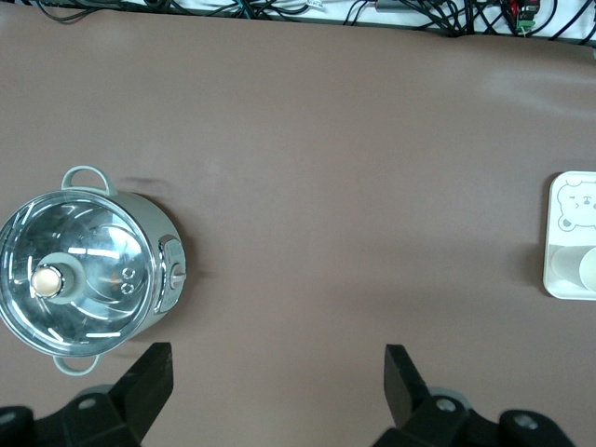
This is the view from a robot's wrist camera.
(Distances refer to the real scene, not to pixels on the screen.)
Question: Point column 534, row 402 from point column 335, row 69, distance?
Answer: Roughly 687mm

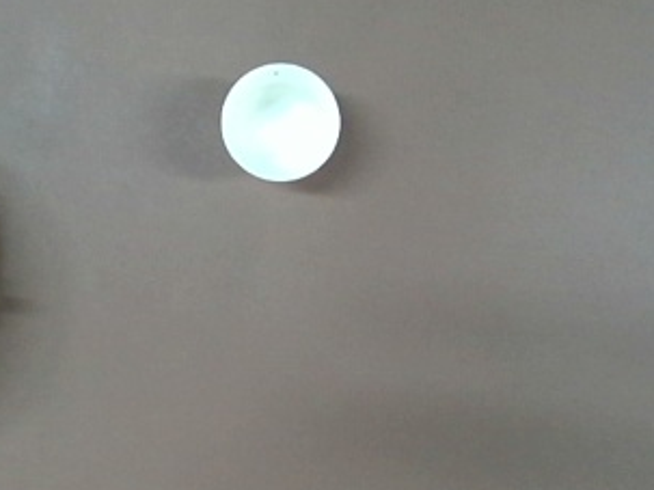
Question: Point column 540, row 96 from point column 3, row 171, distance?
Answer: Roughly 410mm

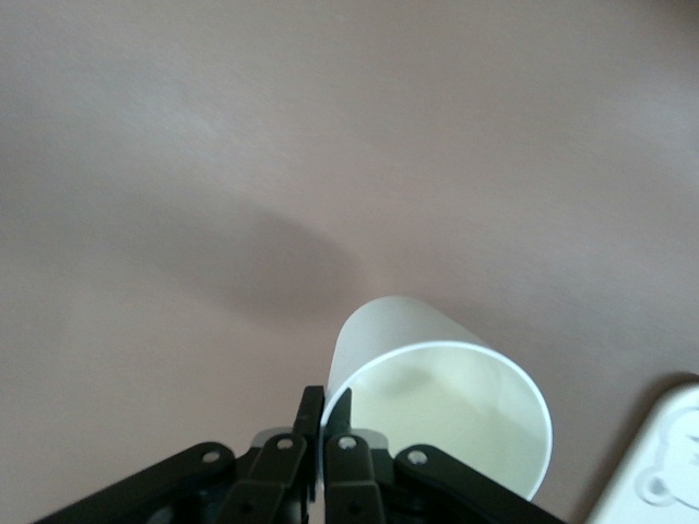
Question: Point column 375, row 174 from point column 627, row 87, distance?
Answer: Roughly 171mm

